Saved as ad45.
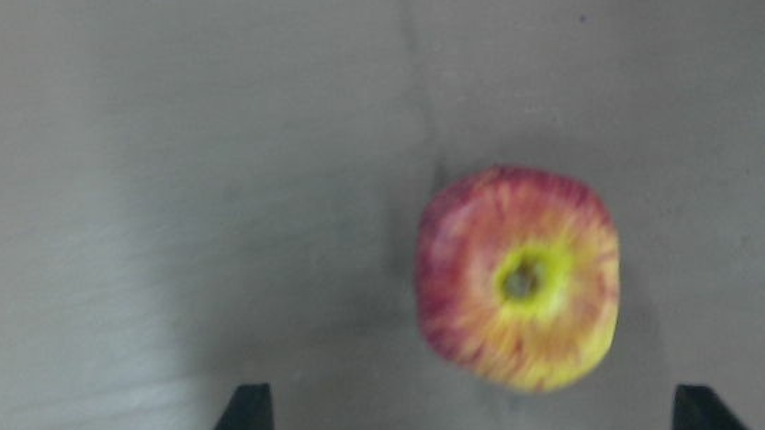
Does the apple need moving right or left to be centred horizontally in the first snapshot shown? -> Left.
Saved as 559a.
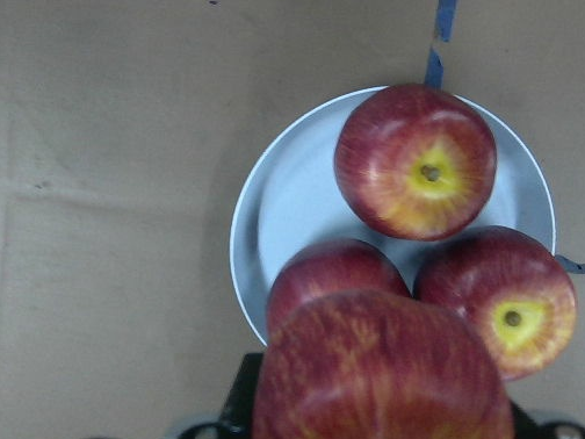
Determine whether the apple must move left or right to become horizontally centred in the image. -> Left.
